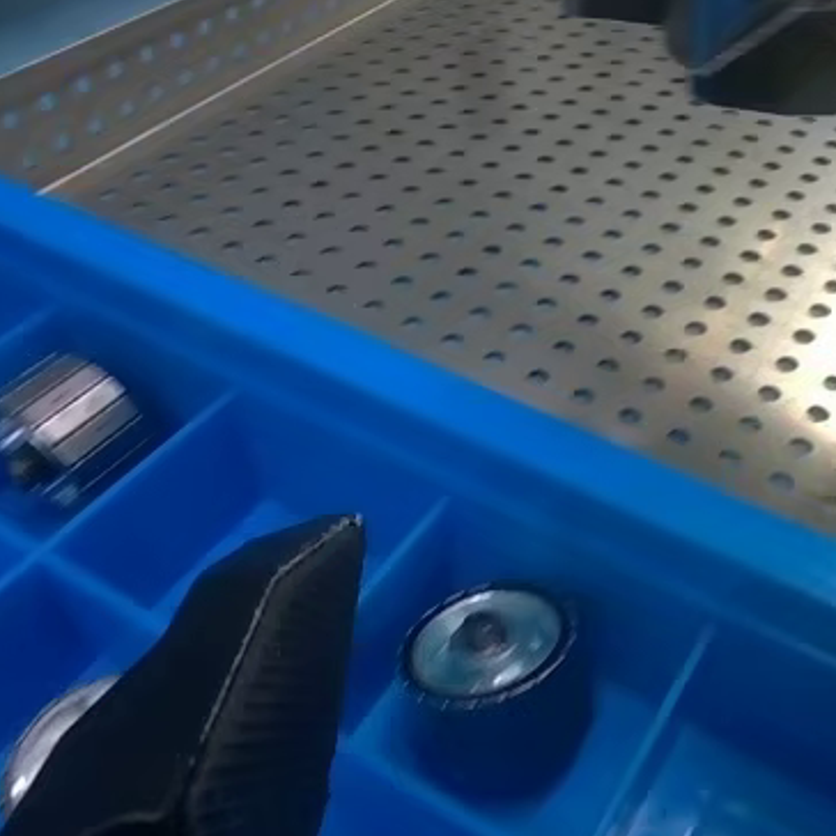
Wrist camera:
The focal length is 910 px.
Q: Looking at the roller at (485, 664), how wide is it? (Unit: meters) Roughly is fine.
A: Approximately 0.03 metres.
